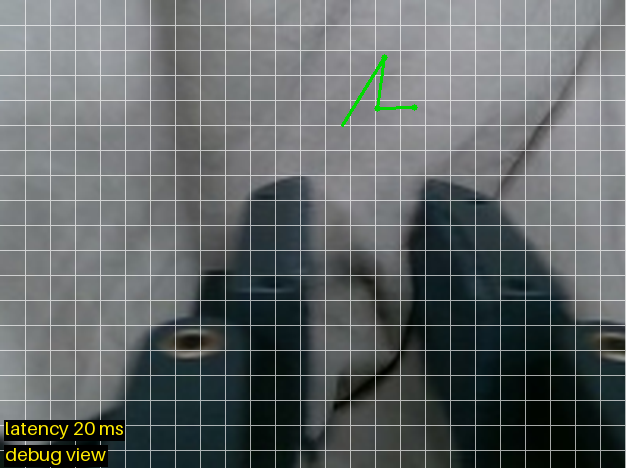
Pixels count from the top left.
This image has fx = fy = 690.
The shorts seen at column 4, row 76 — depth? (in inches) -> 4.5
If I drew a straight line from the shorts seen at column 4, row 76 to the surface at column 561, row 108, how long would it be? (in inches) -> 3.7
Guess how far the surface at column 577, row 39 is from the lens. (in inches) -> 4.5
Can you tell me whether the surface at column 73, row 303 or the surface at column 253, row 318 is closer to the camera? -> surface at column 253, row 318
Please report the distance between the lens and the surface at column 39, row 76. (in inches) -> 4.5
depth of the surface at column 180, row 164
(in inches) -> 4.5
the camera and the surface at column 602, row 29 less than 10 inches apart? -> yes
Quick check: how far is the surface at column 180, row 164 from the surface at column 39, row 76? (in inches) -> 1.1
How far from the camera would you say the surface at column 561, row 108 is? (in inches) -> 4.4
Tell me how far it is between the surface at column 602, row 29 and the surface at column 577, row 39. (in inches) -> 0.3
